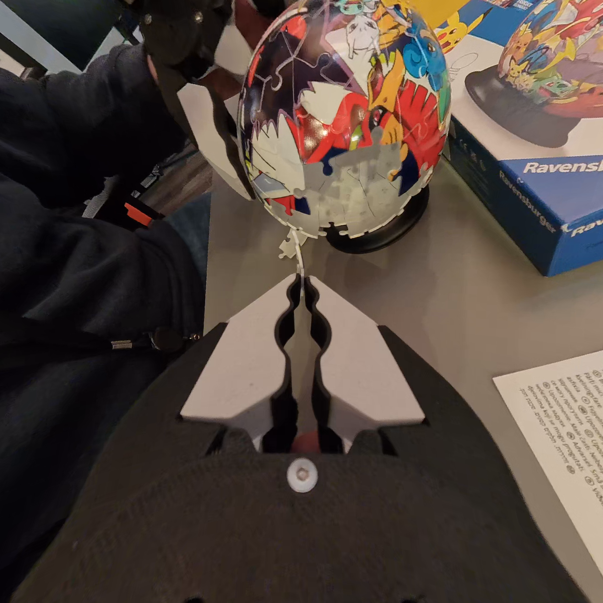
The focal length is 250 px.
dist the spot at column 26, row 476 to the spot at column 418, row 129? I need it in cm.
It comes to 31.7 centimetres.
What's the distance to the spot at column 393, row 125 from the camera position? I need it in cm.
Close to 11.3 centimetres.
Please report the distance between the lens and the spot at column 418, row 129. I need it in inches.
That's 4.7 inches.
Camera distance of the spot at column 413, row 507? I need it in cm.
It's about 4.5 centimetres away.
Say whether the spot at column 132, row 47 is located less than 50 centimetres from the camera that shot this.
Yes.
